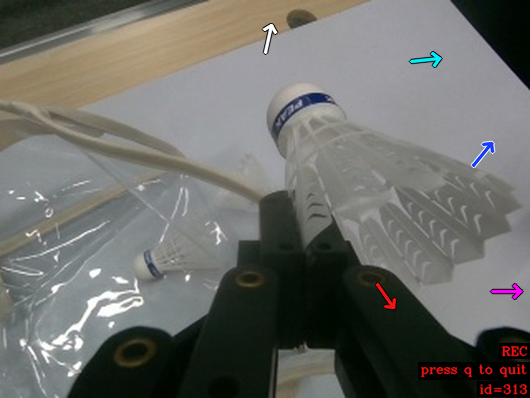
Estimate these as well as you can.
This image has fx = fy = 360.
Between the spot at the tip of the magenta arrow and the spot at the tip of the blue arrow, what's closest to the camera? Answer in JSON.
{"result": "spot at the tip of the magenta arrow"}
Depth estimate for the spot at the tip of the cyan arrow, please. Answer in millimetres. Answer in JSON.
{"result_mm": 535}
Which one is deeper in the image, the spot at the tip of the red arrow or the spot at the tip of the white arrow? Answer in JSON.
{"result": "spot at the tip of the white arrow"}
